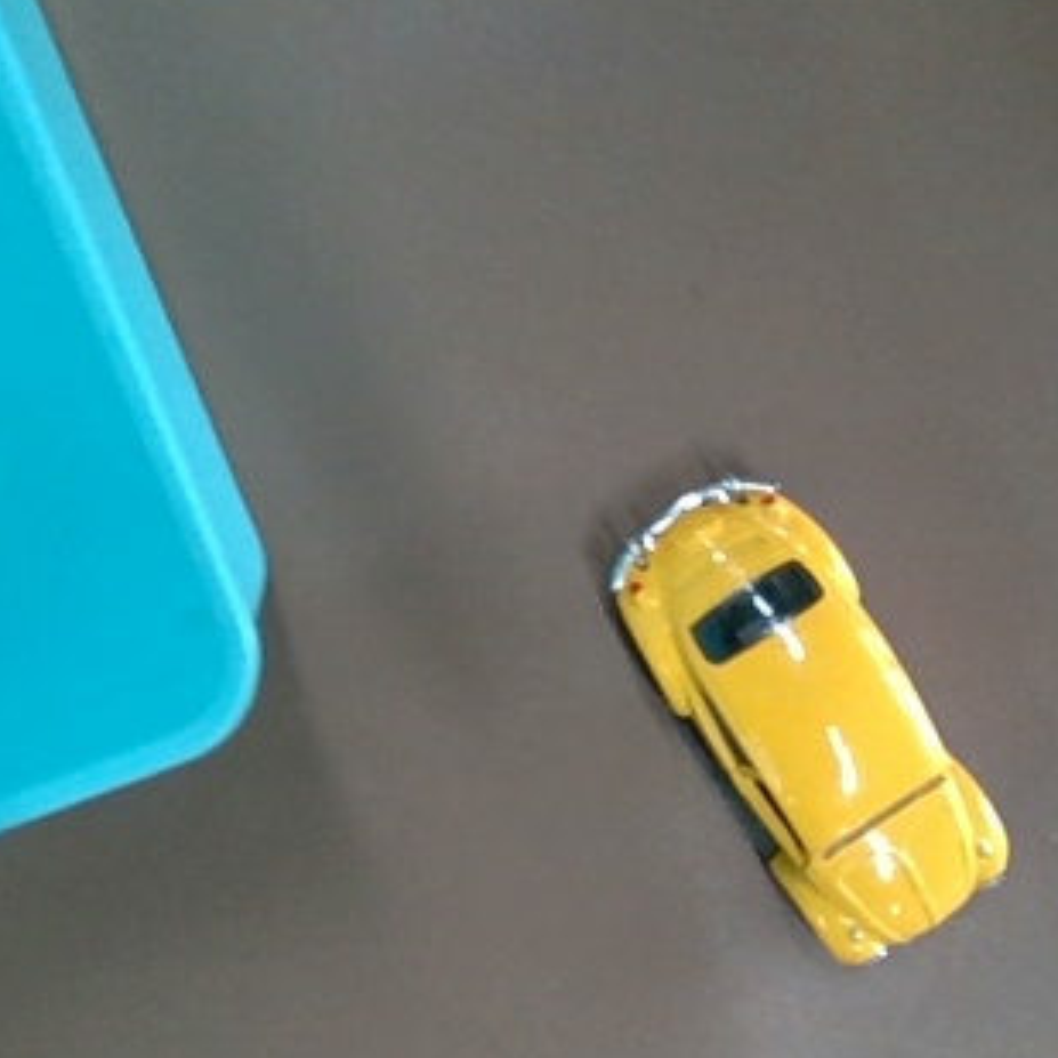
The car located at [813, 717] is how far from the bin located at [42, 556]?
I get 15.6 cm.
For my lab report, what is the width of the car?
Close to 4.2 cm.
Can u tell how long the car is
Roughly 10.5 cm.
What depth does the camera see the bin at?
Depth: 26.3 cm.
